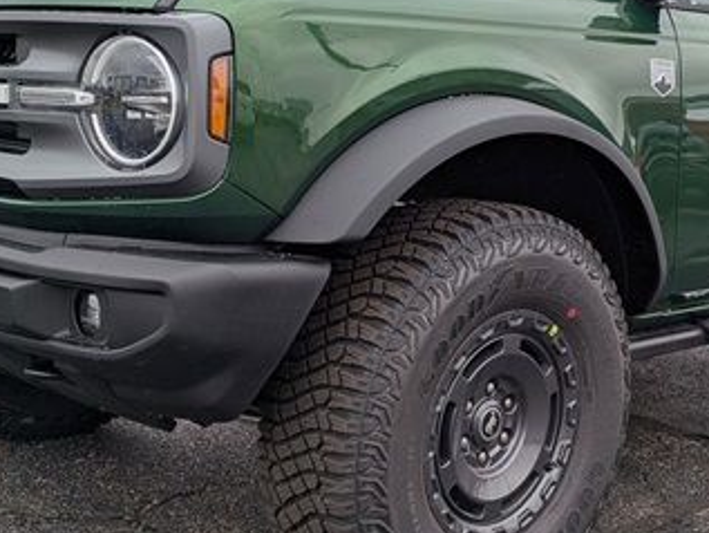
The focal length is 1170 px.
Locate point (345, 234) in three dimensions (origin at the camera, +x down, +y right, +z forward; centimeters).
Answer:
(-6, -2, 217)

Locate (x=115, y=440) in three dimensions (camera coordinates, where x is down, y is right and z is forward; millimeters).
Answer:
(546, -753, 3792)

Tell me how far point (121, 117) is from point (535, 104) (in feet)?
2.93

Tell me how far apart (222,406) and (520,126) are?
836mm

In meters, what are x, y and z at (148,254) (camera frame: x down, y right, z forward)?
(-0.02, -0.37, 2.17)

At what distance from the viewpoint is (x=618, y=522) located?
126 inches

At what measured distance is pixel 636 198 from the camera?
9.14 ft

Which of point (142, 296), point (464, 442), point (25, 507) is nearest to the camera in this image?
point (142, 296)

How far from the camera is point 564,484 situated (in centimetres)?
265

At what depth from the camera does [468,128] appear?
7.62 feet

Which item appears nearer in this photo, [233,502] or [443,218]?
[443,218]

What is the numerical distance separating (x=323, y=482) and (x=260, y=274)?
0.43 metres

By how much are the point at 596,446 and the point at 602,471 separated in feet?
0.21

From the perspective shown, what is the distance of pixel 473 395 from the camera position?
2.52 m

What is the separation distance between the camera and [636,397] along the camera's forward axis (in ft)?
14.6

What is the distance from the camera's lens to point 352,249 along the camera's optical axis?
237cm

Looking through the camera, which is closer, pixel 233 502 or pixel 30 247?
pixel 30 247

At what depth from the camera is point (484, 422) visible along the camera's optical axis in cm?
256

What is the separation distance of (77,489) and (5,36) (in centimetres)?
147

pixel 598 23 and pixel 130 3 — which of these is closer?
pixel 130 3

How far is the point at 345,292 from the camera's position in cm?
233

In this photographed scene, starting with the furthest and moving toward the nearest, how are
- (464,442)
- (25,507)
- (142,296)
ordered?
1. (25,507)
2. (464,442)
3. (142,296)

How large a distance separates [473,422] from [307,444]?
440 millimetres
